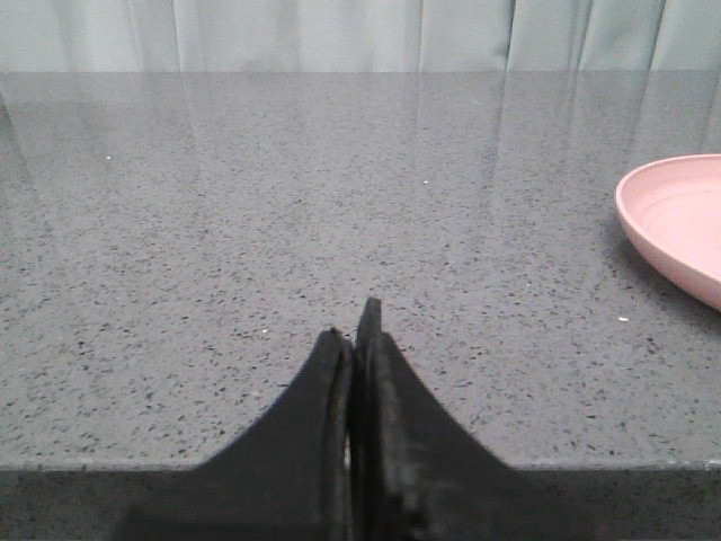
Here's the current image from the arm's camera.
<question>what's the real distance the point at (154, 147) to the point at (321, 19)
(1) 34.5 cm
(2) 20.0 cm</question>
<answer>(1)</answer>
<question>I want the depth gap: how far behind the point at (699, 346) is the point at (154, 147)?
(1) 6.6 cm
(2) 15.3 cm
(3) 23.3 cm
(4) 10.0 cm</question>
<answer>(3)</answer>
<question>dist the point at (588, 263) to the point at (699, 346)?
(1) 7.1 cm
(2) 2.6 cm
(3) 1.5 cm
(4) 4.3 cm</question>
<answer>(1)</answer>
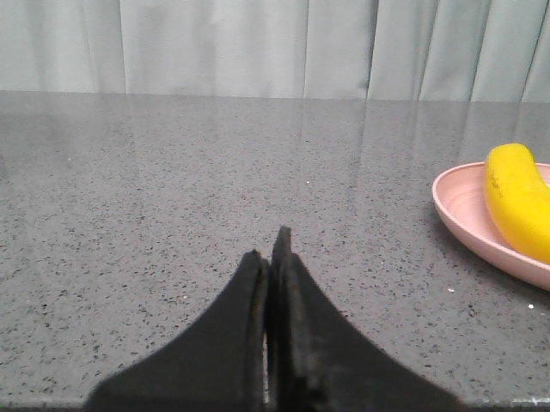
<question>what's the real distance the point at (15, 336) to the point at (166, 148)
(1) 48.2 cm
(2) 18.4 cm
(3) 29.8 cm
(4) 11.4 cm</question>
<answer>(3)</answer>
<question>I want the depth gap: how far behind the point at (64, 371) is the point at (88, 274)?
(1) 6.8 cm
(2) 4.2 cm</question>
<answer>(1)</answer>
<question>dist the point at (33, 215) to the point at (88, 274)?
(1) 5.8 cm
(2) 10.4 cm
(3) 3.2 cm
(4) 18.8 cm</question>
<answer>(2)</answer>
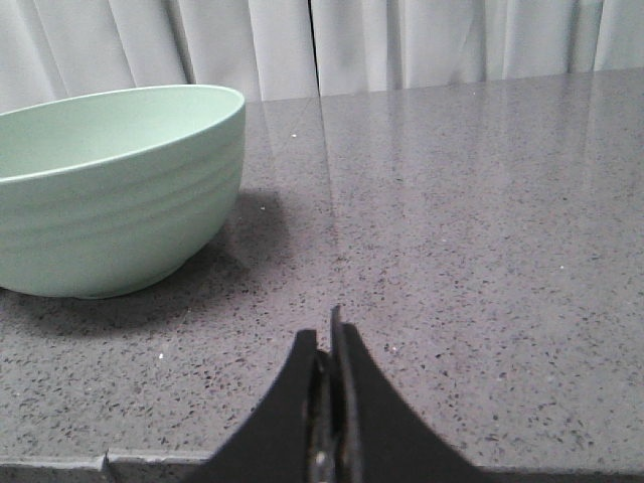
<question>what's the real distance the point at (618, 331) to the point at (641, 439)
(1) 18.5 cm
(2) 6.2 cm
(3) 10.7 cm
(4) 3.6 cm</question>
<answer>(2)</answer>
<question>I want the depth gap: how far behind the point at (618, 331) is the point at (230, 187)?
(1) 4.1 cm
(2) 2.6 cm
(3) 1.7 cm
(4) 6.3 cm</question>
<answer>(4)</answer>
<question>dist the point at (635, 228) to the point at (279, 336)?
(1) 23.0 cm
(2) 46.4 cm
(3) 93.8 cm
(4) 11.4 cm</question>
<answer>(1)</answer>
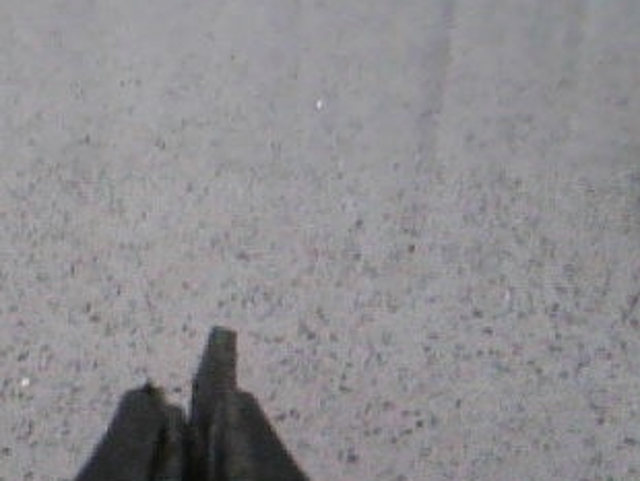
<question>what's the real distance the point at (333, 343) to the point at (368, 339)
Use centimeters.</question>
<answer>0.9 cm</answer>
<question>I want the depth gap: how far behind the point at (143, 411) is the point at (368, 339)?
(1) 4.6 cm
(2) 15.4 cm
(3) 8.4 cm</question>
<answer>(2)</answer>
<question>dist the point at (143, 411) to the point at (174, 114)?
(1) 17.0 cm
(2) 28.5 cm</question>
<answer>(2)</answer>
